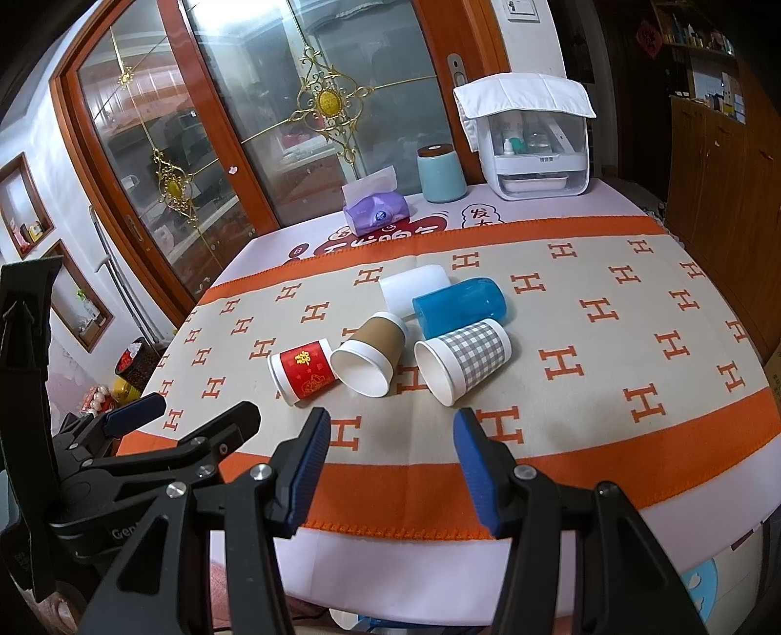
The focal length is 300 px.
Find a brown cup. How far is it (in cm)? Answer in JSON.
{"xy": [373, 349], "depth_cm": 31.6}
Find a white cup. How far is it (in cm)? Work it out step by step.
Position in the image: (415, 288)
Edge pixels: (385, 302), (449, 281)
Size in the image = sqrt((449 - 385)**2 + (302 - 281)**2) = 67 px
Physical size ~ 9.0 cm
Depth = focal length * physical size / size in the image = 300 * 9.0 / 67 = 40.3 cm
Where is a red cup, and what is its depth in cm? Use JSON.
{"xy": [303, 369], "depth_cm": 33.6}
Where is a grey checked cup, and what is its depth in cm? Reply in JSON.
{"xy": [466, 359], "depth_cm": 27.7}
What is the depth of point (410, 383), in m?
0.35
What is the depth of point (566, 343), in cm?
31.7
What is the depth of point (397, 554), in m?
0.22
